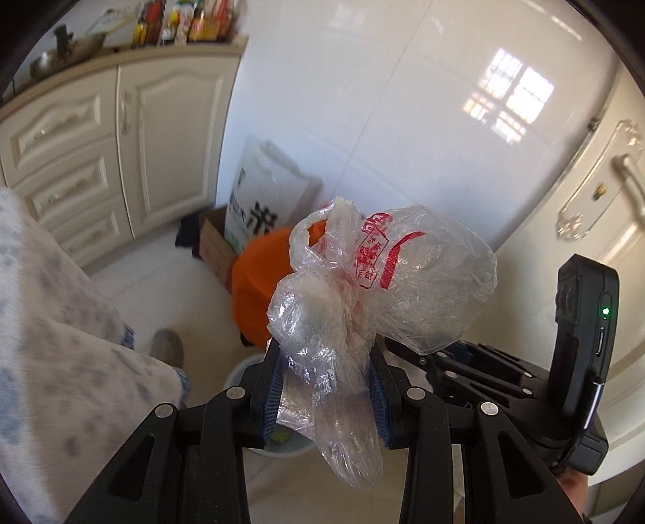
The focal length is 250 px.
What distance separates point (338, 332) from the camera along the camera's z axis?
0.097m

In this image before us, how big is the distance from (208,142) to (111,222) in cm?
45.5

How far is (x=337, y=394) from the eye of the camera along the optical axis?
0.096 meters

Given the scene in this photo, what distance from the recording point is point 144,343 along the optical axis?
66.1 centimetres

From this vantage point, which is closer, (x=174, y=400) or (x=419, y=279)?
(x=419, y=279)

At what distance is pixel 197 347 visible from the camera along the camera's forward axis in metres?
0.739

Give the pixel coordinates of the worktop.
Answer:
(151,52)

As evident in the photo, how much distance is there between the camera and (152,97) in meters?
0.440

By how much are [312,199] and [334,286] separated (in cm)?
57.5

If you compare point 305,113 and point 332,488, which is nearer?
point 305,113

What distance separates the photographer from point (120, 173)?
0.537 metres

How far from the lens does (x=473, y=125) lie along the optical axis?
1.119ft

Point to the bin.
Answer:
[241,372]

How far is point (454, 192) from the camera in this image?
43.6 centimetres

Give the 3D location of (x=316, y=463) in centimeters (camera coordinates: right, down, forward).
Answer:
(-2.7, 58.5, 66.0)

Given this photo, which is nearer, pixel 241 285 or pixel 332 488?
pixel 241 285

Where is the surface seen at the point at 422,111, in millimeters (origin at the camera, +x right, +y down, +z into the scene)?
(192, -335, 388)

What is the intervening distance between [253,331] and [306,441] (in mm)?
292

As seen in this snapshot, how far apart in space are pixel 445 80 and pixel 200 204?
100.2 cm
